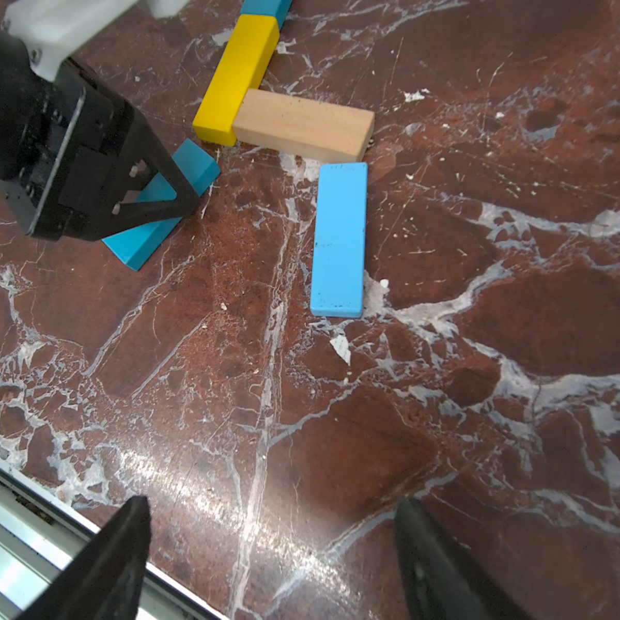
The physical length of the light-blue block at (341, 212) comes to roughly 89 mm.
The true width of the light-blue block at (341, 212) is 28 mm.
